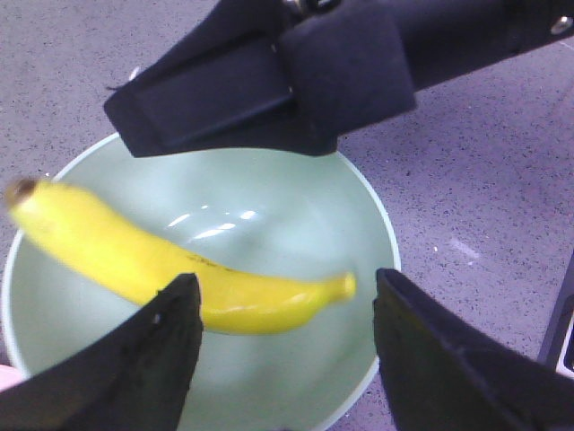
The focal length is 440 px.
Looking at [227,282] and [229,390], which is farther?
[229,390]

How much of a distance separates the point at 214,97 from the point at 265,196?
178mm

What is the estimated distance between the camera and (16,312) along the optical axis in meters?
0.201

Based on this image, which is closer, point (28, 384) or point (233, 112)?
point (28, 384)

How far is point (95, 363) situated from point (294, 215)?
0.806ft

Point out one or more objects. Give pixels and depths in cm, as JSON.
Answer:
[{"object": "bowl", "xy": [270, 198], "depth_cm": 31.6}, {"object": "banana", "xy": [135, 256], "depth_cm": 23.3}]

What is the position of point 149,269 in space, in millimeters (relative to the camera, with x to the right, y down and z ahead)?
(-72, 38, 232)

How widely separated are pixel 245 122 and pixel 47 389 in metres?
0.098

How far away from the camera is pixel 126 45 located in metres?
0.437

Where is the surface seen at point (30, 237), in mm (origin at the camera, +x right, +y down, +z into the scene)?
(-128, 20, 221)

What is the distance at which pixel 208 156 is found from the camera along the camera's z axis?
0.998ft

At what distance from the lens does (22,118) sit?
0.375 m

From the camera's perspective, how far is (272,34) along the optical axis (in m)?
0.128

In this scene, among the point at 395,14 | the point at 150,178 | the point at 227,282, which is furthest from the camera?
the point at 150,178

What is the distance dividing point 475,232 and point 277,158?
18.9 centimetres

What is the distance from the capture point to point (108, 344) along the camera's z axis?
0.250ft

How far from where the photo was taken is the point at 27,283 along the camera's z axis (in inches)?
8.35

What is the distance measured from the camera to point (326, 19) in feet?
0.334
